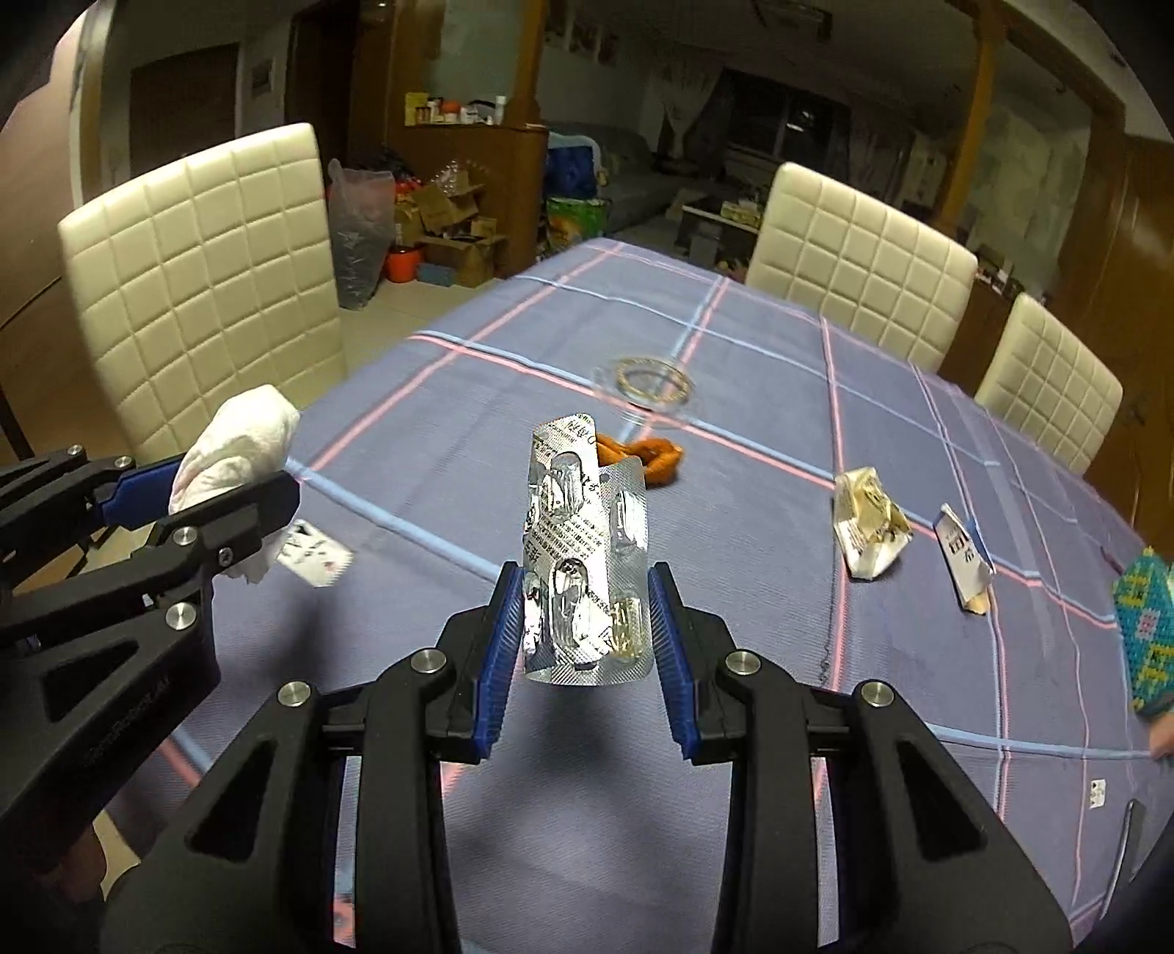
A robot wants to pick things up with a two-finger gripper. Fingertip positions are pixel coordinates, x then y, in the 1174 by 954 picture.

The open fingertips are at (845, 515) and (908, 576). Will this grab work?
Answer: No

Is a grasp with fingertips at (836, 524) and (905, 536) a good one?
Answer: Yes

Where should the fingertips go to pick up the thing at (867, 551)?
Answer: [[820, 478], [900, 573]]

